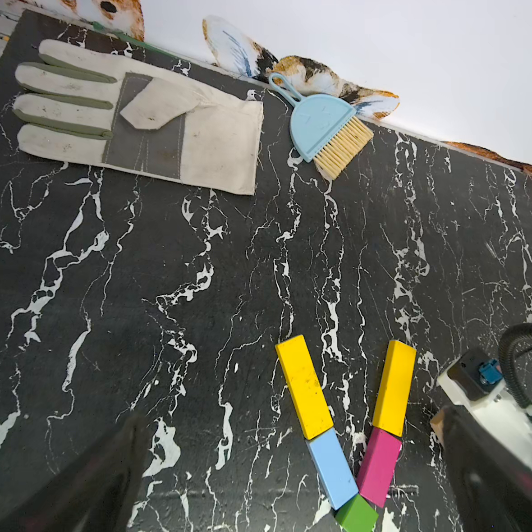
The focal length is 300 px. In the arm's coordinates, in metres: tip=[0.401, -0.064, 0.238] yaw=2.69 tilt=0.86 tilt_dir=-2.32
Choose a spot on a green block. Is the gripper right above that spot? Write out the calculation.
Green block: pixel (356, 515)
Going straight down, the gripper lands at: (224, 389)
Gap right in the picture ≈ 0.128 m
Gap up in the picture ≈ -0.104 m
Picture right, in the arm's axes = (cos(yaw), sin(yaw)) = (cos(2.69), sin(2.69)) = (-0.900, 0.436)
Picture up, in the arm's axes = (-sin(yaw), cos(yaw)) = (-0.436, -0.900)
Move = gap right · picture right + gap up · picture up = 0.128 · (-0.900, 0.436) + (-0.104) · (-0.436, -0.900) = (-0.070, 0.149) m
New position = tip + move = (0.401, -0.064) + (-0.070, 0.149) = (0.331, 0.085) m
Distance to move = √((-0.070)² + 0.149²) = 0.165 m
Lined up (within 0.02 m)? 0.165 ≥ 0.02, so no
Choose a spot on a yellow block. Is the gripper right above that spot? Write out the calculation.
Yellow block: pixel (305, 390)
Going straight down, the gripper lands at: (224, 389)
Gap right in the picture ≈ 0.079 m
Gap up in the picture ≈ -0.002 m
Picture right, in the arm's axes = (cos(yaw), sin(yaw)) = (cos(2.69), sin(2.69)) = (-0.900, 0.436)
Picture up, in the arm's axes = (-sin(yaw), cos(yaw)) = (-0.436, -0.900)
Move = gap right · picture right + gap up · picture up = 0.079 · (-0.900, 0.436) + (-0.002) · (-0.436, -0.900) = (-0.070, 0.036) m
New position = tip + move = (0.401, -0.064) + (-0.070, 0.036) = (0.331, -0.028) m
Distance to move = √((-0.070)² + 0.036²) = 0.079 m
Lined up (within 0.02 m)? 0.079 ≥ 0.02, so no
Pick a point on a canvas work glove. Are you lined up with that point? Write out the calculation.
Canvas work glove: pixel (113, 112)
Going straight down, the gripper lands at: (224, 389)
Gap right in the picture ≈ -0.140 m
Gap up in the picture ≈ 0.266 m
Picture right, in the arm's axes = (cos(yaw), sin(yaw)) = (cos(2.69), sin(2.69)) = (-0.900, 0.436)
Picture up, in the arm's axes = (-sin(yaw), cos(yaw)) = (-0.436, -0.900)
Move = gap right · picture right + gap up · picture up = -0.140 · (-0.900, 0.436) + 0.266 · (-0.436, -0.900) = (0.010, -0.300) m
New position = tip + move = (0.401, -0.064) + (0.010, -0.300) = (0.411, -0.364) m
Distance to move = √(0.010² + (-0.300)²) = 0.300 m
Lined up (within 0.02 m)? 0.300 ≥ 0.02, so no
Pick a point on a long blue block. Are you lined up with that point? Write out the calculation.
Long blue block: pixel (326, 451)
Going straight down, the gripper lands at: (224, 389)
Gap right in the picture ≈ 0.100 m
Gap up in the picture ≈ -0.054 m
Picture right, in the arm's axes = (cos(yaw), sin(yaw)) = (cos(2.69), sin(2.69)) = (-0.900, 0.436)
Picture up, in the arm's axes = (-sin(yaw), cos(yaw)) = (-0.436, -0.900)
Move = gap right · picture right + gap up · picture up = 0.100 · (-0.900, 0.436) + (-0.054) · (-0.436, -0.900) = (-0.066, 0.092) m
New position = tip + move = (0.401, -0.064) + (-0.066, 0.092) = (0.335, 0.028) m
Distance to move = √((-0.066)² + 0.092²) = 0.113 m
Lined up (within 0.02 m)? 0.113 ≥ 0.02, so no
